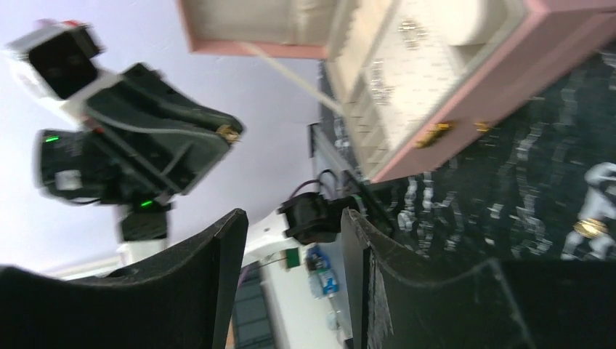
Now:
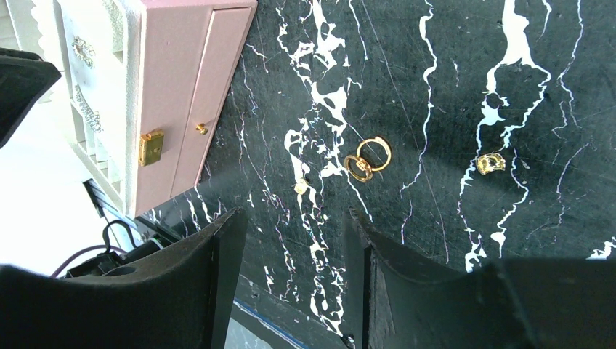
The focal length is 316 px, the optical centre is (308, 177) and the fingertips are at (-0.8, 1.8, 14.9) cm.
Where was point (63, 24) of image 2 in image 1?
[400, 6]
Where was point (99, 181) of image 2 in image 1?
[350, 140]
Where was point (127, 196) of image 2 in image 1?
[383, 166]
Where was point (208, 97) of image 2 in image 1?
[511, 99]
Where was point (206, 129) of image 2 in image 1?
[486, 127]
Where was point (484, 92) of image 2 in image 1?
out of view
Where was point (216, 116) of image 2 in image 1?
[501, 117]
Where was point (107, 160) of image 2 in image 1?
[373, 127]
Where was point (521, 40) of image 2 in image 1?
out of view
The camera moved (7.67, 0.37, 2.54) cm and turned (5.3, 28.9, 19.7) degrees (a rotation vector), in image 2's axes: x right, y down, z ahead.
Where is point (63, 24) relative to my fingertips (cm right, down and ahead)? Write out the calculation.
Same point in image 1: (400, 6)
Lens distortion: small
Corrected for the turn = (400, 6) rotated by (-5.3, -28.9, -19.7) degrees = (182, 45)
Shift in x = 182 - 63 = 119 px
Pixels from centre = 182 - 308 = -126 px
Depth = (focal length * move right - pixels from centre * move ahead) / shift = (316 * 7.67 - (-126) * 2.54) / 119 = (2423.72 - (-320.04)) / 119 = 2743.76 / 119 = 23.1 cm
Right of the camera ≈ -18.2 cm
Down from the camera ≈ -11.3 cm
From the fingertips = (right, down, depth) - fingertips = (-18.2, -11.3, 23.1) - (-0.8, 1.8, 14.9) = (-17.4, -13.1, 8.2) cm
Between the fingers? no
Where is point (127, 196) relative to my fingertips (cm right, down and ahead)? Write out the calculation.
Same point in image 1: (383, 166)
Lens distortion: small
Corrected for the turn = (383, 166) rotated by (-5.3, -28.9, -19.7) degrees = (220, 198)
Shift in x = 220 - 127 = 93 px
Pixels from centre = 220 - 308 = -88 px
Depth = (focal length * move right - pixels from centre * move ahead) / shift = (316 * 7.67 - (-88) * 2.54) / 93 = (2423.72 - (-223.52)) / 93 = 2647.24 / 93 = 28.5 cm
Right of the camera = (x - centre x) * depth / focal length = (127 - 308) * 28.5 / 316 = -16.3 cm
Down from the camera = (y - centre y) * depth / focal length = (196 - 177) * 28.5 / 316 = 1.7 cm
From the fingertips = (right, down, depth) - fingertips = (-16.3, 1.7, 28.5) - (-0.8, 1.8, 14.9) = (-15.5, -0.1, 13.6) cm
Between the fingers? no
